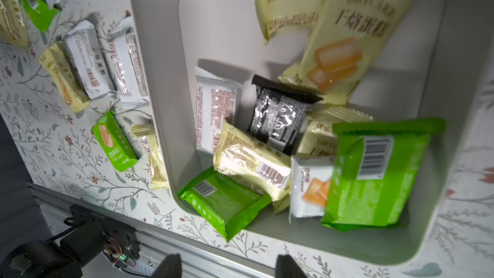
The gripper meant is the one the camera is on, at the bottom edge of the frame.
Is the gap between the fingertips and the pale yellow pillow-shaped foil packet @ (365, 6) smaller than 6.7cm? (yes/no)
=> no
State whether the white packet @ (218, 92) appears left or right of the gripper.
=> Left.
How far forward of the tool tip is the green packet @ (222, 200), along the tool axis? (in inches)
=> About 2.9in along the axis.
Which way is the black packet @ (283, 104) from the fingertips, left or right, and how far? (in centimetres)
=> Maybe 3.9cm to the right.
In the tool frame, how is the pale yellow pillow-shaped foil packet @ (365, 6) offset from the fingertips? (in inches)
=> Shift 2.8in to the right, 4.2in up and 2.5in forward.
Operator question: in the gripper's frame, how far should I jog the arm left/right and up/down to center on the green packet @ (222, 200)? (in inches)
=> To center the green packet @ (222, 200) on the tool axis, the gripper moves 0.3in to the left and 0.9in down.
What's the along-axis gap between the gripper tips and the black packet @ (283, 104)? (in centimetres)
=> Approx. 8.6cm.
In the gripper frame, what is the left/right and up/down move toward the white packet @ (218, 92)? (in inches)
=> In the end effector's frame, pointing the fingers straight at the white packet @ (218, 92) calls for a shift of 0.5in to the left and 2.1in up.
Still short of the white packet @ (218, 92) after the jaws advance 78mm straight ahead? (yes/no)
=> yes
